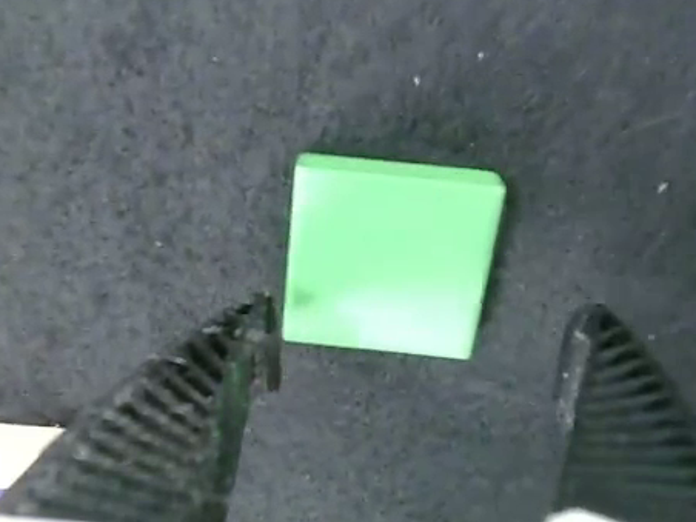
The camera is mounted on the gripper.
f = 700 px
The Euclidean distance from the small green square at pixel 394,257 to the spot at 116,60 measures 6.0 cm.
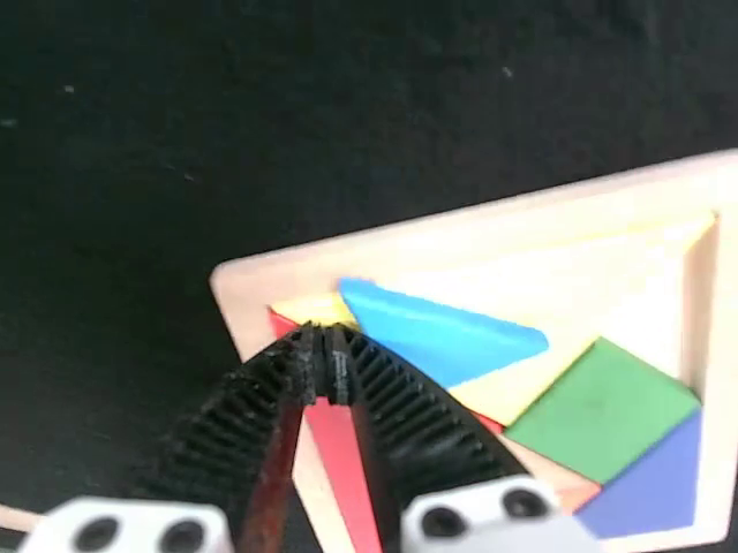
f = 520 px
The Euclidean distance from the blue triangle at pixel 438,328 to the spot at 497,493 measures 5.0 cm.
